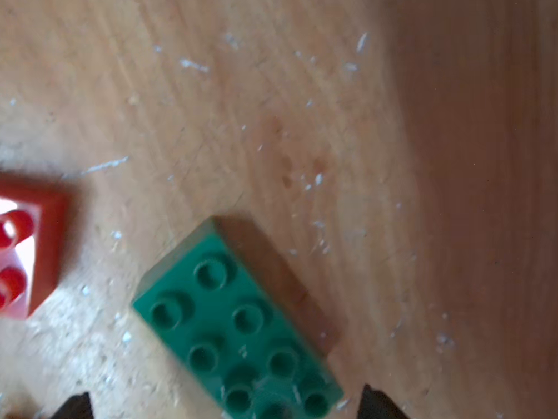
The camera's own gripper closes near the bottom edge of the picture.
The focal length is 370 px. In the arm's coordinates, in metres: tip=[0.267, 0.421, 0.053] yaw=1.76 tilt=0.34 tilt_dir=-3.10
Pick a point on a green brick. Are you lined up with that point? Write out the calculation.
Green brick: pixel (234, 336)
Going straight down, the gripper lands at: (226, 384)
Error right in the image ≈ 0.002 m
Error up in the image ≈ 0.013 m
Image right, in the arm's axes = (cos(yaw), sin(yaw)) = (cos(1.76), sin(1.76)) = (-0.188, 0.982)
Image up, in the arm's axes = (-sin(yaw), cos(yaw)) = (-0.982, -0.188)
Move = error right * image right + error up * image up = 0.002 * (-0.188, 0.982) + 0.013 * (-0.982, -0.188) = (-0.013, 0.000) m
Goal = tip + move = (0.267, 0.421) + (-0.013, 0.000) = (0.254, 0.421) m
Distance to move = sqrt((-0.013)^2 + 0.000^2) = 0.013 m
Lined up (within 0.02 m)? 0.013 < 0.02, so yes
